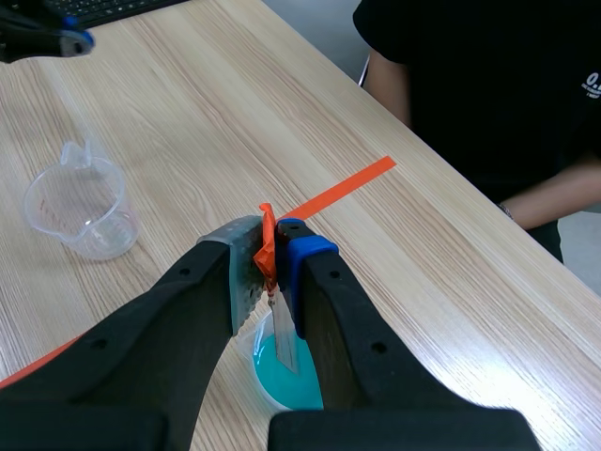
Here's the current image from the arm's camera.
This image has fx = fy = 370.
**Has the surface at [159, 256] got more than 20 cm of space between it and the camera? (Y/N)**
Y

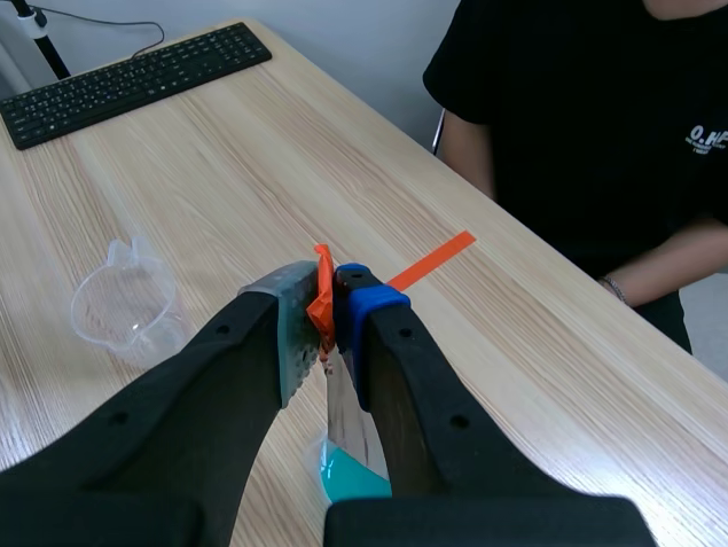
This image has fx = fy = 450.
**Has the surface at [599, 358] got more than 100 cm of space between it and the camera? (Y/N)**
N

